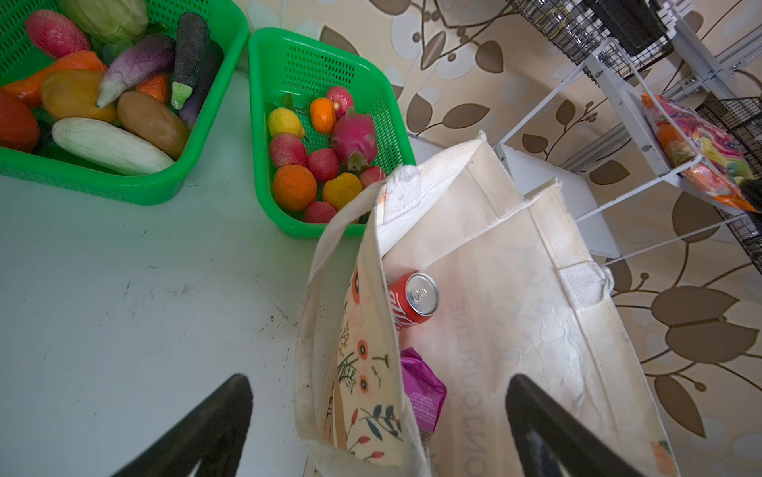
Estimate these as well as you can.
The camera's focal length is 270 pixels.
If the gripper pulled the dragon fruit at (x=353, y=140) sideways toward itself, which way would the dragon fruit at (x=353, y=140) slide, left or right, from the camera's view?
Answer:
right
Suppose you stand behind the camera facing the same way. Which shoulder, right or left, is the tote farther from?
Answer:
left
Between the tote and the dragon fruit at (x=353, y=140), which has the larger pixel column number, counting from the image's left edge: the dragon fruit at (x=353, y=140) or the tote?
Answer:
the tote
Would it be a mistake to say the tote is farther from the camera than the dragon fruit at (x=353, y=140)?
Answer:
yes
